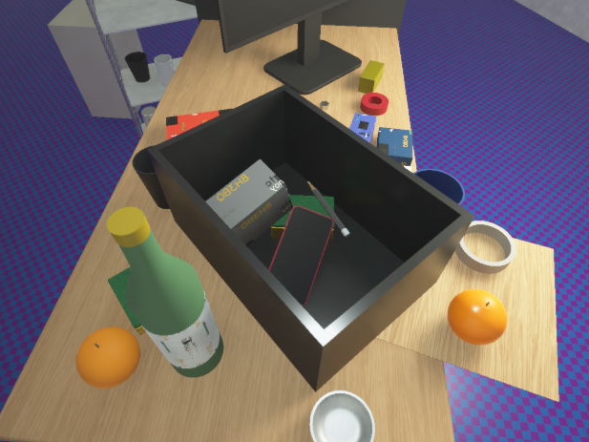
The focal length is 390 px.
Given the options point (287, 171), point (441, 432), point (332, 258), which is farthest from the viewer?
point (287, 171)

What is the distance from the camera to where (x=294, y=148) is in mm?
735

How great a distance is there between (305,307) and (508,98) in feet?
6.794

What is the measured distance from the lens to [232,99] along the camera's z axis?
0.931m

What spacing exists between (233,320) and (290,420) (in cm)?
16.2

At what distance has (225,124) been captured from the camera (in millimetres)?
622

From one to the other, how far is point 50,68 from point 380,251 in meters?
2.489

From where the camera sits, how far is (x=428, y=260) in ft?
1.535

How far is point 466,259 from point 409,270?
0.809 ft

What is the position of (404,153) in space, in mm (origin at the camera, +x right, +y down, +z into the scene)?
(218, -135, 776)

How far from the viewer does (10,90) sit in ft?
7.122

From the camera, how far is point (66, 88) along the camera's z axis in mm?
2183

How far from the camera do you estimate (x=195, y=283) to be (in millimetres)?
408

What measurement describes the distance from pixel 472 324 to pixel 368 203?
235mm

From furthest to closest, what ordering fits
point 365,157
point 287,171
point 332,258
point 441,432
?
point 287,171, point 332,258, point 365,157, point 441,432

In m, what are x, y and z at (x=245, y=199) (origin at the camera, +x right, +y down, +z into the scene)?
(-0.073, -0.033, 0.579)

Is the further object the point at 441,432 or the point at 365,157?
the point at 365,157

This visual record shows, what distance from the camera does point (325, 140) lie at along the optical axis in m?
0.643

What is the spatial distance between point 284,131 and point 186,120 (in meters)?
0.242

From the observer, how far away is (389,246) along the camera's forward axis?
65.7cm

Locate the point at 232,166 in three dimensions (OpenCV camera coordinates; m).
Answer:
(-0.111, -0.097, 0.694)

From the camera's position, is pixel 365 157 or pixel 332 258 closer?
pixel 365 157

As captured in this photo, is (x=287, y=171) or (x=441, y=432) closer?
(x=441, y=432)
